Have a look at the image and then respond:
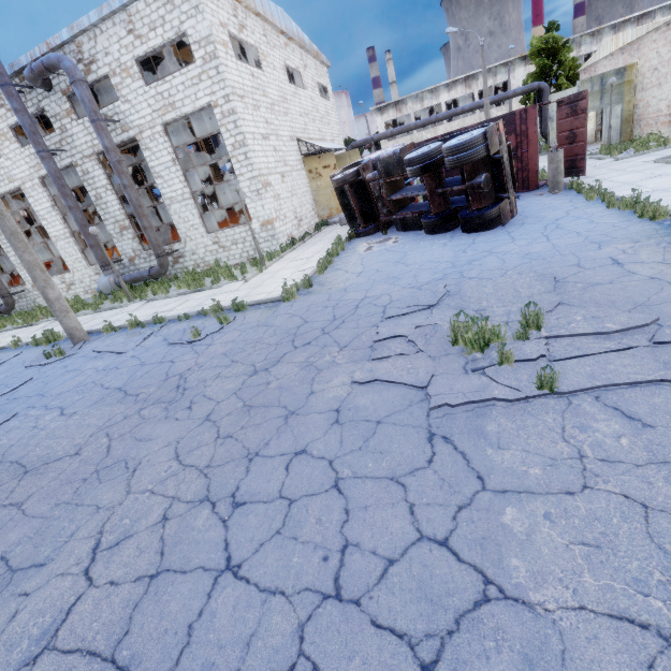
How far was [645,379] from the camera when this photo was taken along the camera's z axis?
11.1ft

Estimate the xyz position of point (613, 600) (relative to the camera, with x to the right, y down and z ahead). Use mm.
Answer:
(1619, 1544, 1990)

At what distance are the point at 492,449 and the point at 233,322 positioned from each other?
23.6 feet

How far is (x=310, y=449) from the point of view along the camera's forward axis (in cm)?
383

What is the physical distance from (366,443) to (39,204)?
83.4 ft

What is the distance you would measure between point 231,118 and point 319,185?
8.14 meters

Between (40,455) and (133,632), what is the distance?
13.6 ft

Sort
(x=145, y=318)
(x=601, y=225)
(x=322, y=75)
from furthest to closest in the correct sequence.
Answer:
(x=322, y=75) → (x=145, y=318) → (x=601, y=225)

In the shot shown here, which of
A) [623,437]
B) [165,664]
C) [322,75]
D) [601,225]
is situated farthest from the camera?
[322,75]

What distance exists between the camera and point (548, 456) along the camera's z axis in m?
2.95

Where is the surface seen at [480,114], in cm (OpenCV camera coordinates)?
(1914, -2920, 4549)

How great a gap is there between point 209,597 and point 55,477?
11.5ft

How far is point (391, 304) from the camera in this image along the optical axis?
7.13 metres

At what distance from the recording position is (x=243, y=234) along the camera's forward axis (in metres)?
17.5

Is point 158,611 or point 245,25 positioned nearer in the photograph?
point 158,611

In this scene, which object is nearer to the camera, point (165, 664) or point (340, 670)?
point (340, 670)

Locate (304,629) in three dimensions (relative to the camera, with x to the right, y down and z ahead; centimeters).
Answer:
(-21, 195, 227)

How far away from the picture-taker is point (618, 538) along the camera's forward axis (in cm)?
226

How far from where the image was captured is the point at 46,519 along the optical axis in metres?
3.95

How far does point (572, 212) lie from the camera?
388 inches

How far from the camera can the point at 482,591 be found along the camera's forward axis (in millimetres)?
2201

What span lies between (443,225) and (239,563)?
448 inches
